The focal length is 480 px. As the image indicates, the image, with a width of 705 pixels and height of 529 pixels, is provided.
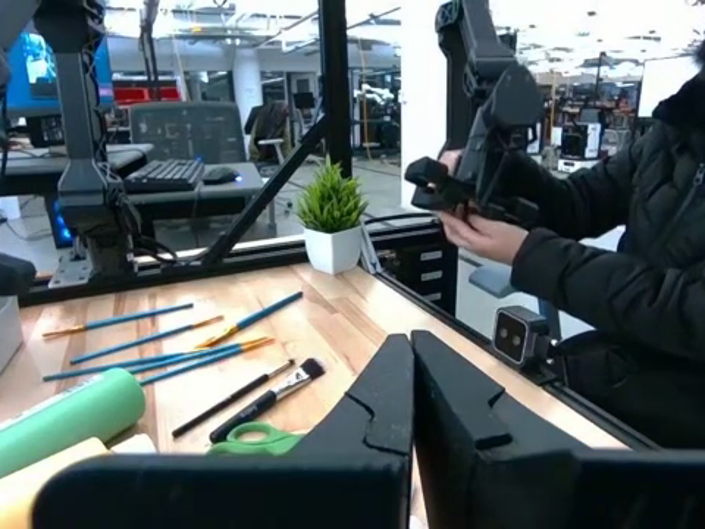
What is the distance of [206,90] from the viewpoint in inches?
145.02

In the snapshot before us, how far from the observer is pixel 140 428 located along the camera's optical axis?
393 millimetres

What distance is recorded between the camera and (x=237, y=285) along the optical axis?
2.315 ft

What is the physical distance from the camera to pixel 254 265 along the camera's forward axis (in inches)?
30.38

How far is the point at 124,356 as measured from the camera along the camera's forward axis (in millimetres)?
512

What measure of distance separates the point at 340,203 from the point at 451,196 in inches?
8.52

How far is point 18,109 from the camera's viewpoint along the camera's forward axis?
100.4 cm

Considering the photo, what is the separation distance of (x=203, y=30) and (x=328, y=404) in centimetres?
381.7

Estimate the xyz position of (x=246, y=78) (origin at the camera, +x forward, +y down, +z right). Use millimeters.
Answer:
(3709, -1439, -823)

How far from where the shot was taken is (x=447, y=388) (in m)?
0.076

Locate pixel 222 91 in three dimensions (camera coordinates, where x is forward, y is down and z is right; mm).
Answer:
(3717, -1339, -1007)

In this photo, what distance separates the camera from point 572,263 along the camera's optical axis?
482 millimetres

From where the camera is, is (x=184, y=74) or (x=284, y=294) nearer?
(x=284, y=294)

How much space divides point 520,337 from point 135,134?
1.756m

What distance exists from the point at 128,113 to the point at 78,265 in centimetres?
125.3

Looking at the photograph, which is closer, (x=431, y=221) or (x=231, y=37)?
(x=431, y=221)

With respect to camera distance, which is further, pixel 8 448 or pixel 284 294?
pixel 284 294

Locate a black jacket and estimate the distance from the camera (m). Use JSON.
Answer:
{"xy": [682, 221], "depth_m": 0.506}
